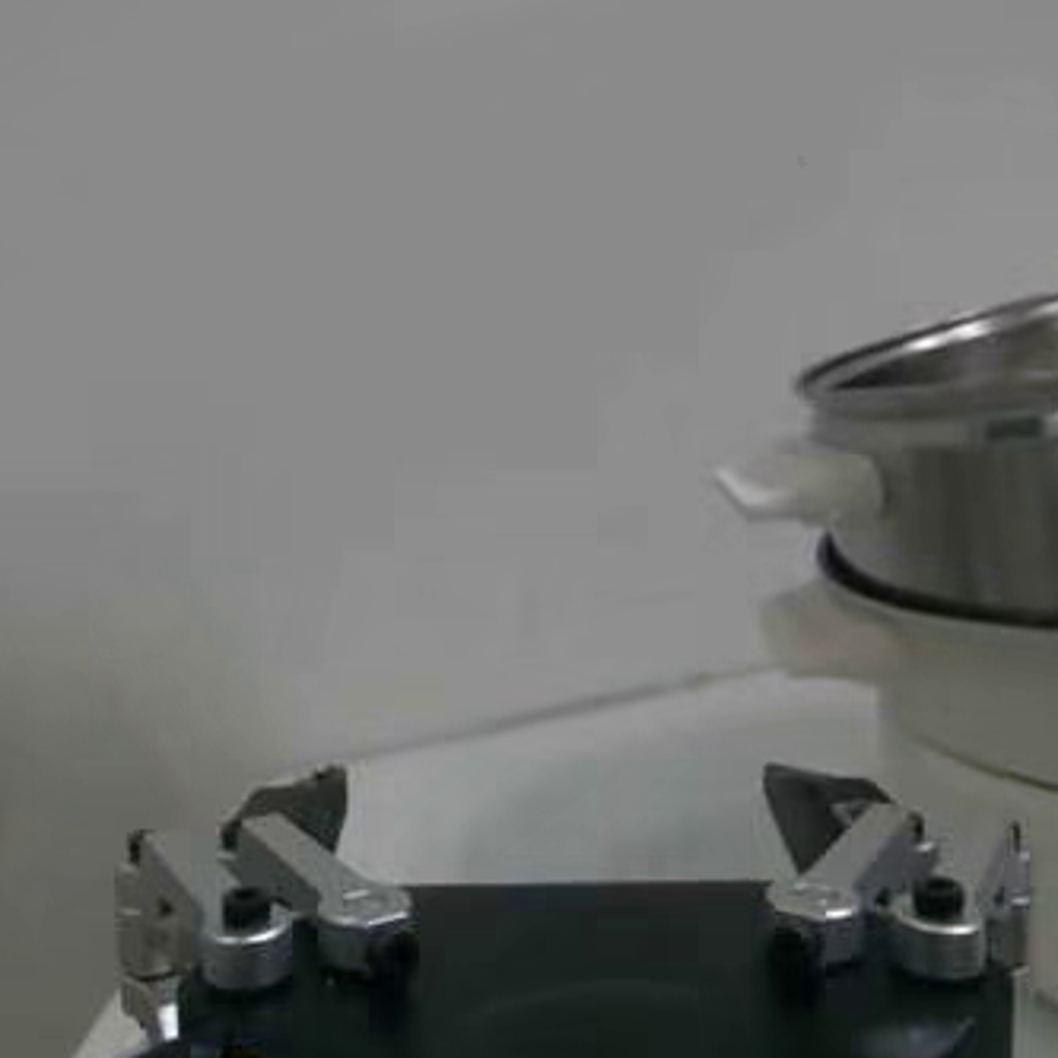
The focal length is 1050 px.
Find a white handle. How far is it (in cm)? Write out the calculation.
Location: (808, 484)
Opposite edges: (719, 481), (881, 481)
Size in pixels = 881 - 719 = 162 px
Actual size: about 5.8 cm
Depth = focal length * actual size / size in pixels = 1050 * 5.8 / 162 = 37.6 cm
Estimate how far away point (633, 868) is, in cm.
52.4
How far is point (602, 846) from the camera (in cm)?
55.3
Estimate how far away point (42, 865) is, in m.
0.807
